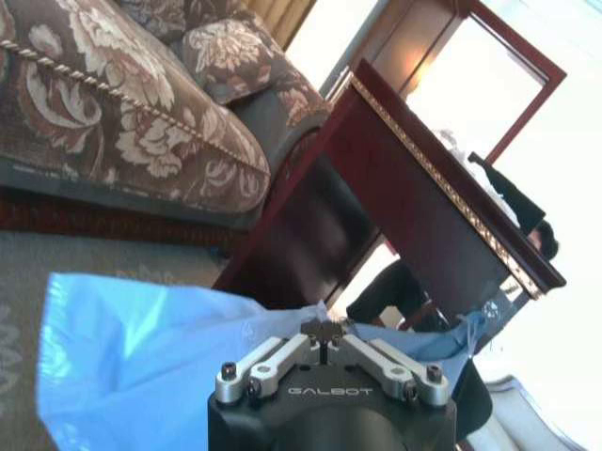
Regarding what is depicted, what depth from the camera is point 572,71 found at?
242.5 cm

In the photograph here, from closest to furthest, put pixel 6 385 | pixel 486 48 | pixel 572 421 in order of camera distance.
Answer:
pixel 6 385 → pixel 572 421 → pixel 486 48

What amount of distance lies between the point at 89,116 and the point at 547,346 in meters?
3.057

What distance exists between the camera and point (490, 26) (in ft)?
8.798

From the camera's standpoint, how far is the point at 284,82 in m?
1.332

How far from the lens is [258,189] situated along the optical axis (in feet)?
3.869

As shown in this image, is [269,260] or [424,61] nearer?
[269,260]

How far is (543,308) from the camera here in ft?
7.833

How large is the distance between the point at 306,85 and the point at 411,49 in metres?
1.680

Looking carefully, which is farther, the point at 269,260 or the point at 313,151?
the point at 269,260

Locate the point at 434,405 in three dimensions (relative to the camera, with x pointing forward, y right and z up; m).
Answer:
(0.122, 0.052, -0.054)

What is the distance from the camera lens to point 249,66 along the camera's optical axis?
4.009ft

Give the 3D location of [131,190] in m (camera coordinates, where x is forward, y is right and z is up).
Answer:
(0.748, -0.427, 0.070)

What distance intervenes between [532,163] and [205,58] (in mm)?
2618

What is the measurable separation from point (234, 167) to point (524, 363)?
8.617 feet

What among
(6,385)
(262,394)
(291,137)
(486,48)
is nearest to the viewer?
(262,394)

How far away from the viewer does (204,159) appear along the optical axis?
0.894 m

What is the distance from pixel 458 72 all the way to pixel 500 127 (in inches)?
21.21

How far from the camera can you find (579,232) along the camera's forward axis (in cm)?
234.4

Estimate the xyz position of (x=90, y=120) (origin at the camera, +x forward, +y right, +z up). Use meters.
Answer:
(0.609, -0.429, 0.161)

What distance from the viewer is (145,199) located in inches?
36.39

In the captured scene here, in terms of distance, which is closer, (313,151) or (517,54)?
(313,151)

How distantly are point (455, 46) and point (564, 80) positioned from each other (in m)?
0.875
